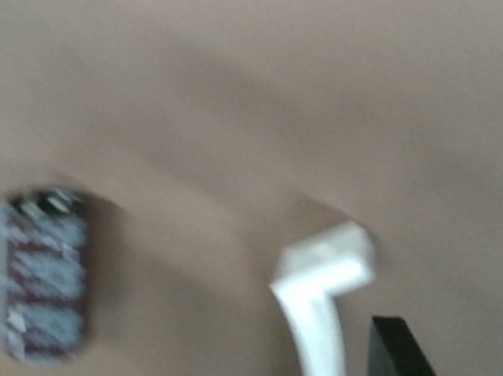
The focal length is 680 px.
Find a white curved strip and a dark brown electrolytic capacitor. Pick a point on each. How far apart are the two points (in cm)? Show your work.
White curved strip: at (328, 264), depth ~ 18.5 cm
Dark brown electrolytic capacitor: at (41, 236), depth ~ 19.9 cm
Difference across the image ~ 8.1 cm
Depth difference = 19.9 - 18.5 = 1.4 cm
Straight-line distance = sqrt(difference across the image**2 + depth difference**2) = sqrt(8.1**2 + 1.4**2) = 8.2 cm
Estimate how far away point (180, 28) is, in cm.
20.4
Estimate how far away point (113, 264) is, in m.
0.22
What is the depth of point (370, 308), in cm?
21.0
